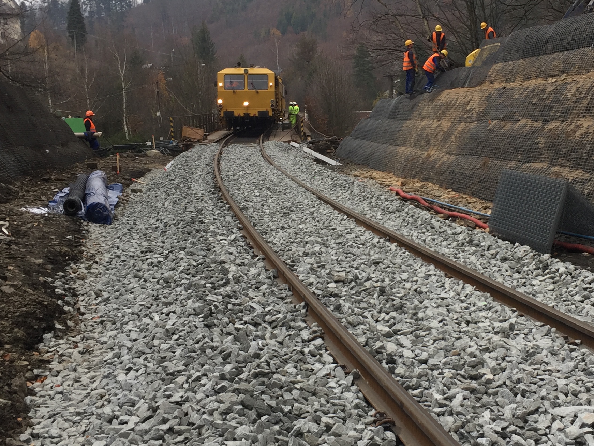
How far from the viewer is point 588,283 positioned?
6.22 meters

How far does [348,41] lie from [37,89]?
40.4 meters

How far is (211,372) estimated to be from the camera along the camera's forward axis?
484 cm

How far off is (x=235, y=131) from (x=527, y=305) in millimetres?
30963

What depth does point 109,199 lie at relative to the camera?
45.2ft

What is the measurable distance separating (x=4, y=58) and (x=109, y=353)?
54.8ft

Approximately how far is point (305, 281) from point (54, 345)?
8.16 feet

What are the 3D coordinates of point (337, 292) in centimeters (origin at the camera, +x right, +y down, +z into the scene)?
(44, 72, 661)

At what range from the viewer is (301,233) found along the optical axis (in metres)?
9.64

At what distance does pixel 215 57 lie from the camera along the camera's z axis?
79.7m

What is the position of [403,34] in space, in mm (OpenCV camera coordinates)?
(4729, -8295, 26941)

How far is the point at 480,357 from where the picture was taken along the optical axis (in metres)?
4.68

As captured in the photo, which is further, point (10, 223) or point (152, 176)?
point (152, 176)

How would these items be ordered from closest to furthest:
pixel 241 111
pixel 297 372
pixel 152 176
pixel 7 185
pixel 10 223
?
pixel 297 372 → pixel 10 223 → pixel 7 185 → pixel 152 176 → pixel 241 111

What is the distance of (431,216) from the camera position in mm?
10383

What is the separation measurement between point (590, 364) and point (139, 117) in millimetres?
57275

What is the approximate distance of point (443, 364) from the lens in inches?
185

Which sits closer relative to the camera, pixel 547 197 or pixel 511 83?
pixel 547 197

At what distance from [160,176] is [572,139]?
12734mm

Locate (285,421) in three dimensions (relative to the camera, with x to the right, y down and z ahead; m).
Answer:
(-0.05, 1.23, 4.00)

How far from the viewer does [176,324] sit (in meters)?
6.06

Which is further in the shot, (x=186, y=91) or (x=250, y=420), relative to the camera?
(x=186, y=91)

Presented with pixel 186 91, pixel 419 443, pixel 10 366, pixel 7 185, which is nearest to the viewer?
pixel 419 443
